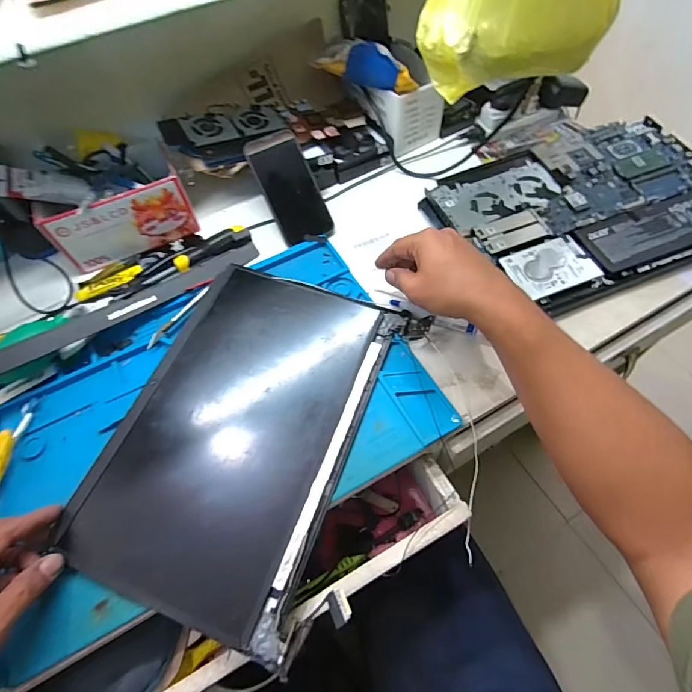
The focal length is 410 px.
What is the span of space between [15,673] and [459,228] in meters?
0.633

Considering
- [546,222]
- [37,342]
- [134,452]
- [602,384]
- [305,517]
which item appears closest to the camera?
[602,384]

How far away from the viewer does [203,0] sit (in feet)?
1.258

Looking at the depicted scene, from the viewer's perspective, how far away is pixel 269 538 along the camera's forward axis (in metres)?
0.374

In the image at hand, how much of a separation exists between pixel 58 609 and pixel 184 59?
72.2cm

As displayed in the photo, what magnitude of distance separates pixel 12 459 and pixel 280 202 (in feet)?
1.400

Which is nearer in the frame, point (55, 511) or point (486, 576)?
point (55, 511)

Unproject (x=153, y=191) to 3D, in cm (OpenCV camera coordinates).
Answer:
(-24.5, -19.7, 51.8)

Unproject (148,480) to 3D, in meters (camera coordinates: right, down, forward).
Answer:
(-0.197, 0.134, 0.405)

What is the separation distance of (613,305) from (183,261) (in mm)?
541

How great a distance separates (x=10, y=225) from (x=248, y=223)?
12.27 inches

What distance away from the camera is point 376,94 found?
2.005ft

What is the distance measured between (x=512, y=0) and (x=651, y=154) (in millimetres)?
371

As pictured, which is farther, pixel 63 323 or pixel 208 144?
pixel 208 144

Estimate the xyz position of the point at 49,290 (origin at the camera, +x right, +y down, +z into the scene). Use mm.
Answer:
(-455, -84, 623)

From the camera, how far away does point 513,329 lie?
0.344m

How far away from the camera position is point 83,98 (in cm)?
55.1

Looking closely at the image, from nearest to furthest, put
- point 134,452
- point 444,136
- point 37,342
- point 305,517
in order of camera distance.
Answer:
1. point 305,517
2. point 134,452
3. point 37,342
4. point 444,136

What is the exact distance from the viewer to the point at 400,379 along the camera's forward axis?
1.469 ft

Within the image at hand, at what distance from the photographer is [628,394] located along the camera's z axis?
312 mm

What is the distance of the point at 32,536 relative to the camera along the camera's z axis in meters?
0.374

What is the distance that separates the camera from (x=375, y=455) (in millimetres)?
411

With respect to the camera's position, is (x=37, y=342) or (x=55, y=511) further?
(x=37, y=342)
